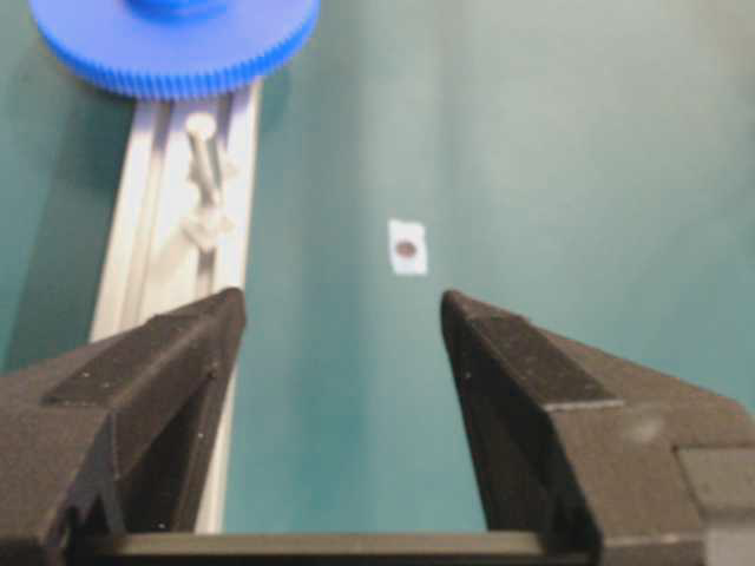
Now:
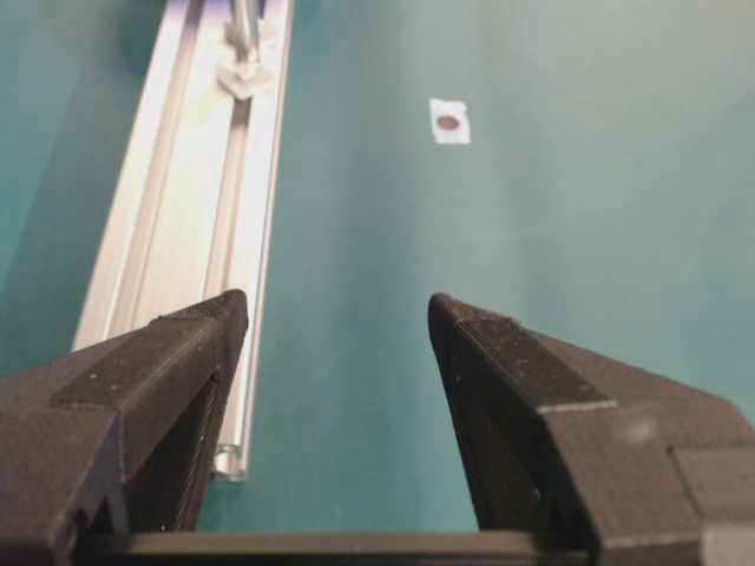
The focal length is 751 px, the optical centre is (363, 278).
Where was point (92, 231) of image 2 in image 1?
hidden
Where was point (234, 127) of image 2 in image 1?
[199, 279]
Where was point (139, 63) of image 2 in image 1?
[106, 181]
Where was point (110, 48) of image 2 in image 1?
[76, 164]
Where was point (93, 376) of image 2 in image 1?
on the gripper
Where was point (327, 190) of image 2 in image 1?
[289, 330]
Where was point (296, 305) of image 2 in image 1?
[260, 461]
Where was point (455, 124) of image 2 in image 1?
[413, 251]
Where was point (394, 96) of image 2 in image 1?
[355, 217]
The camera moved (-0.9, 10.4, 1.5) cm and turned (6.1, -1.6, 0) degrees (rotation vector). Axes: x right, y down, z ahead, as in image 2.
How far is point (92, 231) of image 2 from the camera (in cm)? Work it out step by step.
Same point in image 1: hidden, so can't triangulate
Depth ≈ 32.2 cm
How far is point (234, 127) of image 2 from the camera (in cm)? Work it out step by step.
Same point in image 1: (199, 279)
Lens distortion: small
With the camera's turn undone = (199, 279) rotated by (-6.1, 1.6, 0) degrees = (220, 359)
Shift in y = 359 − 127 = 232 px
Pixels from centre = 359 − 278 = 81 px
Depth = (focal length × move down − pixels from centre × move ahead) ÷ shift = (751 × 10.4 − 81 × 1.5) ÷ 232 = (7810.4 − 121.5) ÷ 232 = 7688.9 ÷ 232 = 33.1 cm
